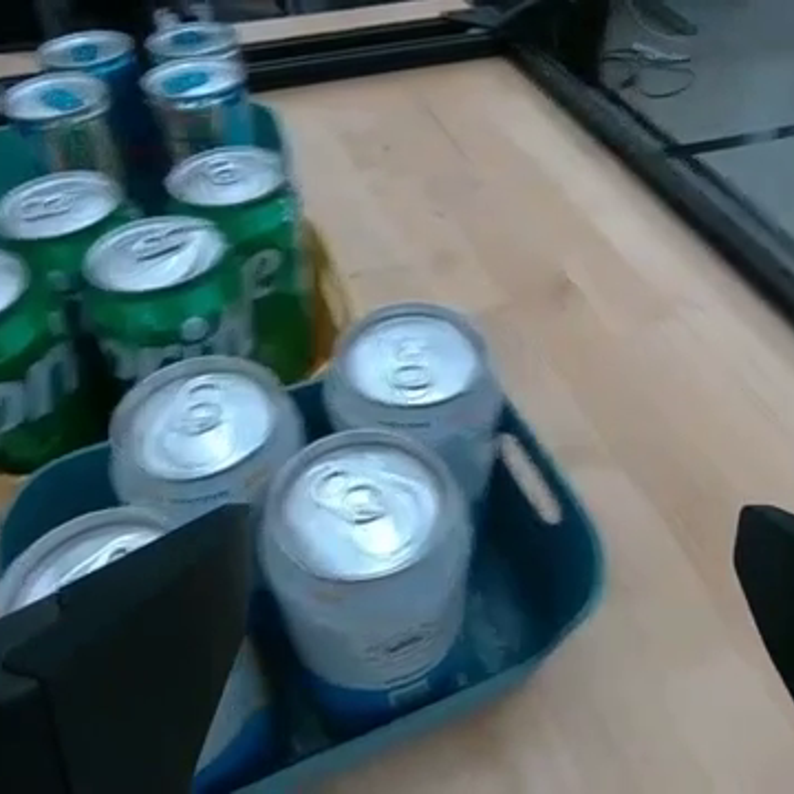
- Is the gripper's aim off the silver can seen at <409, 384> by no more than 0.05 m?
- Yes
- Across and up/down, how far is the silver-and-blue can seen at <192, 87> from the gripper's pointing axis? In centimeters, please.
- 13.2 cm left, then 7.9 cm up
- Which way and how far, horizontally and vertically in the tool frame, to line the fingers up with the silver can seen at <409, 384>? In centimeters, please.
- 1.6 cm left, then 2.6 cm down
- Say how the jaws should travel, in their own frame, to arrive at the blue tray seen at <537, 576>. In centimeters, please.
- 3.7 cm right, then 12.1 cm down, then 16.4 cm forward
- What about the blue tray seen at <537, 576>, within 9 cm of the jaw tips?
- No
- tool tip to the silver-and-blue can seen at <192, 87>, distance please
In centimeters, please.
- 34.6 cm
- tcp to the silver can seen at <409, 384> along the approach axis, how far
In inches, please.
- 5.5 in
